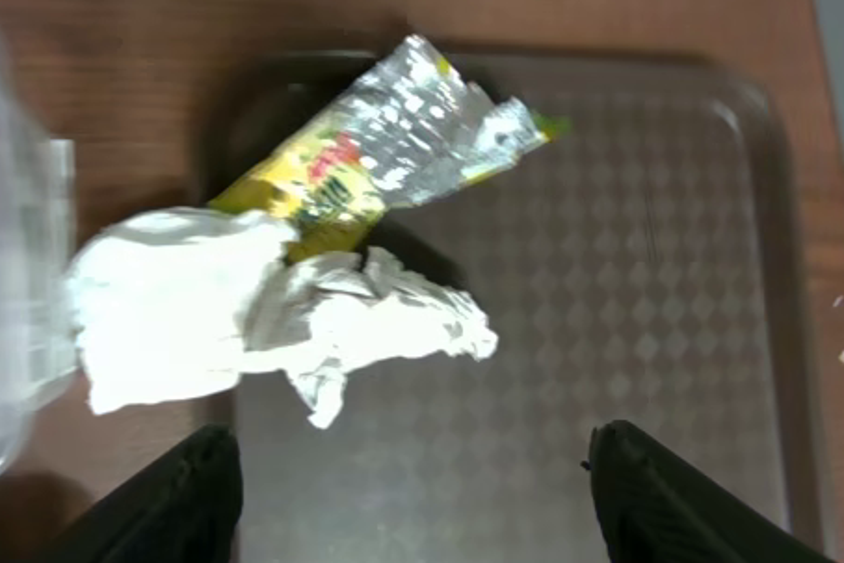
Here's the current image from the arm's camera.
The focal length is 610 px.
Question: from the fingertips, is the brown tray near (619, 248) under 0.1 m away
Return JSON.
Answer: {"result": false}

